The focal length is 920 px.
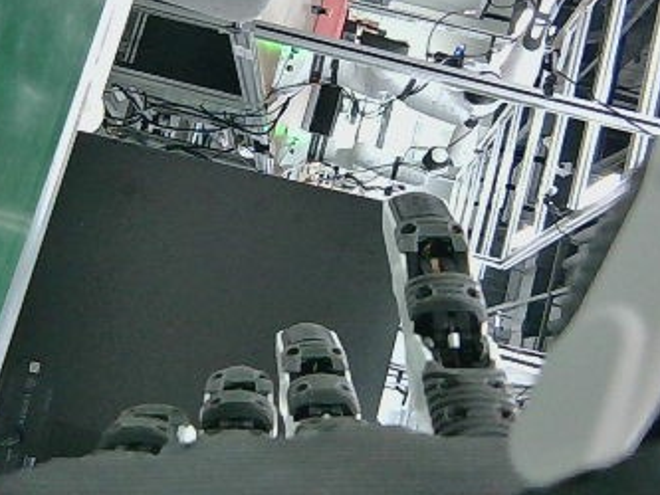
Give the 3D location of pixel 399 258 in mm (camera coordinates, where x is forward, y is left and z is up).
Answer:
(217, -16, -2)

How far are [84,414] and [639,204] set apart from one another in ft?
2.036

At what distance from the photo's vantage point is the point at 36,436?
66.0 centimetres

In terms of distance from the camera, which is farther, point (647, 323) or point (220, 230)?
point (220, 230)

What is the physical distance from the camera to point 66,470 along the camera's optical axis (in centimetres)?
9.4

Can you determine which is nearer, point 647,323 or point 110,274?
point 647,323

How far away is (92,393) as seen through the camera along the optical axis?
0.657 meters

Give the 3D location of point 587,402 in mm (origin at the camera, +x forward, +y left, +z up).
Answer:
(79, -21, -13)

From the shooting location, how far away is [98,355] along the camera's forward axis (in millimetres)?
659

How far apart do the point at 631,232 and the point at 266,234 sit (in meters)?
0.573

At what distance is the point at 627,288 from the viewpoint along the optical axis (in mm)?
81

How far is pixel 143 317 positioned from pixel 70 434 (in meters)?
0.099

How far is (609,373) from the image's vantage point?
0.078m

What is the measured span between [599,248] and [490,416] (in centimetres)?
9.5

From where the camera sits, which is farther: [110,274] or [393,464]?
[110,274]

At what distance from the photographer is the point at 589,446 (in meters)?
0.078

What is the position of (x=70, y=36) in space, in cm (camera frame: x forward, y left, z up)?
(23.4, 6.8, 5.5)

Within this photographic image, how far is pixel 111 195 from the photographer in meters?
0.670

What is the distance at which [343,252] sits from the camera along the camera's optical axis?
644mm
